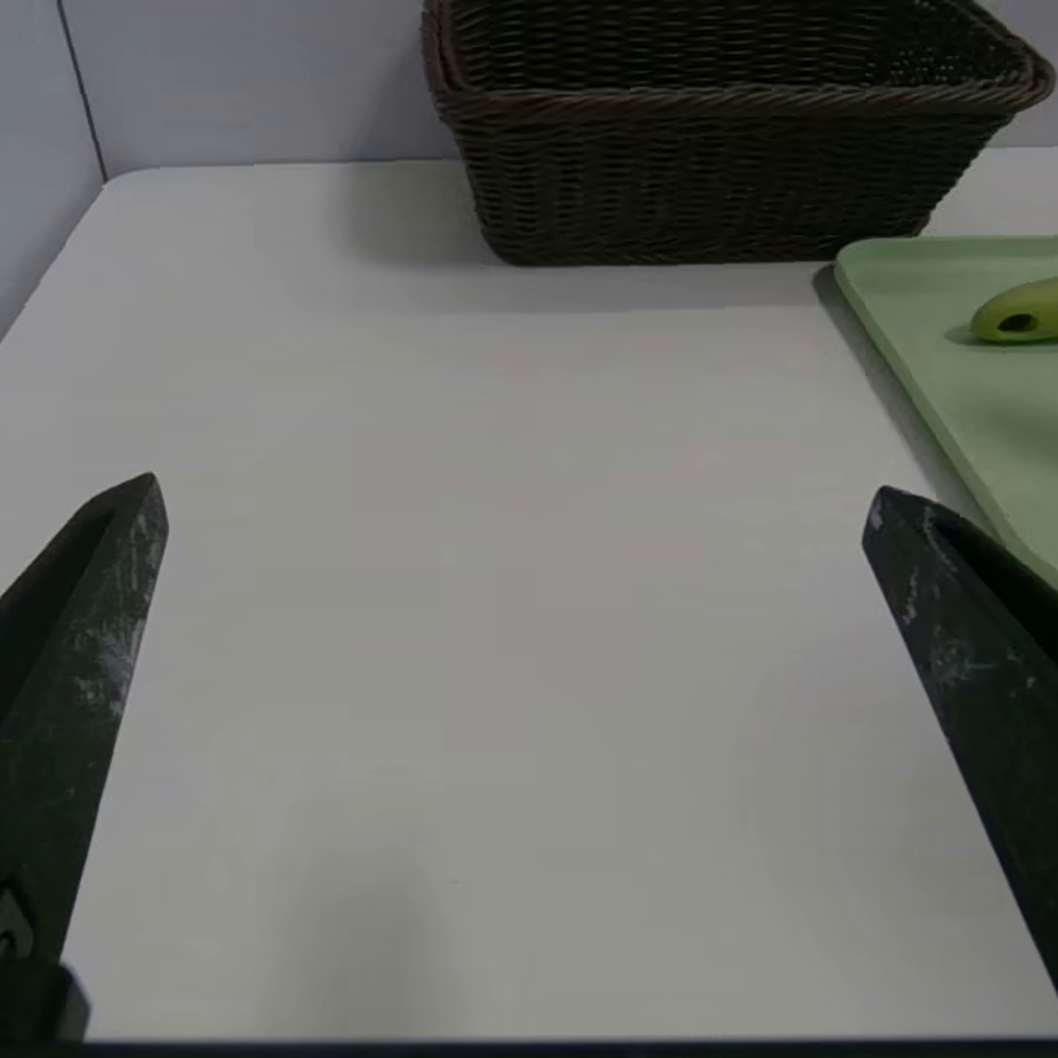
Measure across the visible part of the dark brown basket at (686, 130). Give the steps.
Actual size ≈ 25.4 cm
Opposite edges: (453, 132), (994, 132)
Size in pixels = 994 - 453 = 541 px
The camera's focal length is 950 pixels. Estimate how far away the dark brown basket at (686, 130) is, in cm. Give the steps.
Distance = focal length * actual size / size in pixels = 950 * 25.4 / 541 = 44.6 cm
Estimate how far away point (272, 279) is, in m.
0.514
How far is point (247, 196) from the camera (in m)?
0.600
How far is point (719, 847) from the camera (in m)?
0.258
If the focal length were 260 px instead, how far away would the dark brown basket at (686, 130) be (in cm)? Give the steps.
Distance = focal length * actual size / size in pixels = 260 * 25.4 / 541 = 12.2 cm
